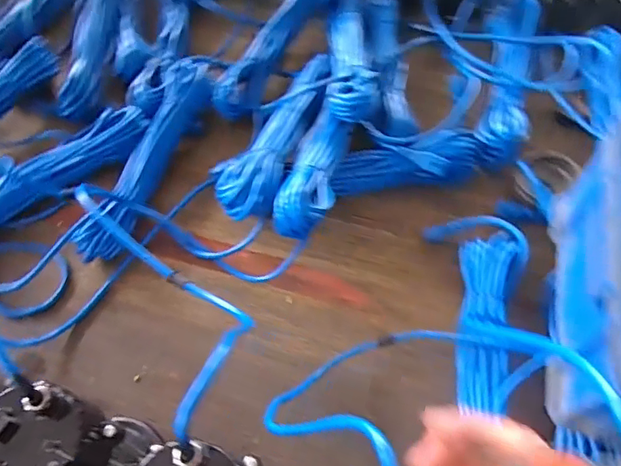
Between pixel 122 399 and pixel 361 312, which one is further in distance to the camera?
pixel 361 312

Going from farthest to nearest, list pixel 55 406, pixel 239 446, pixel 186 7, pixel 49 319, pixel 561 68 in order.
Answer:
pixel 186 7 → pixel 561 68 → pixel 49 319 → pixel 239 446 → pixel 55 406

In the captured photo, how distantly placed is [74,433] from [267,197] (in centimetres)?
35.9

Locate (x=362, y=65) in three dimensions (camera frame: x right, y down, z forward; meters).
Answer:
(0.073, -0.243, 0.757)

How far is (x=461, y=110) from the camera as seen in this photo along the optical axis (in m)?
0.791

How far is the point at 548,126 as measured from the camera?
849mm

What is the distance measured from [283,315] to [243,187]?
0.555ft

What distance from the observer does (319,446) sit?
576 millimetres

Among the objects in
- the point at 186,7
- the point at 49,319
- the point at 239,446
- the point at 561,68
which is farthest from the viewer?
the point at 186,7

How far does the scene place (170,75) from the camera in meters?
0.807

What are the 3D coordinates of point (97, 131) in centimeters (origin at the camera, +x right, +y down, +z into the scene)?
(-32.2, -15.2, 74.2)

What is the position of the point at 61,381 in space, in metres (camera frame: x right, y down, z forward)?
(-0.310, 0.185, 0.596)

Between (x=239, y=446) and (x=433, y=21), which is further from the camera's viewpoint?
(x=433, y=21)

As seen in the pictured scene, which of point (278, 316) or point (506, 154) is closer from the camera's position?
point (278, 316)

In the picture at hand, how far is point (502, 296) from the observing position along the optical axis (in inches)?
24.36

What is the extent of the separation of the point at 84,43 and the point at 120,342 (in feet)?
1.753

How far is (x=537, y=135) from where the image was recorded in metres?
0.852

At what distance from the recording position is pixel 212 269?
0.687 m

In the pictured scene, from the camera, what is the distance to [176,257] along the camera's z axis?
68.6 cm

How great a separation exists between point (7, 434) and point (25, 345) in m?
0.254

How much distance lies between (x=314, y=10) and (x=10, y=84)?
1.707 ft

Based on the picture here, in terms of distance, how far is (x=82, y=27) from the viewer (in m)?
0.861

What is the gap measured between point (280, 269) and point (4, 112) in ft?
1.774
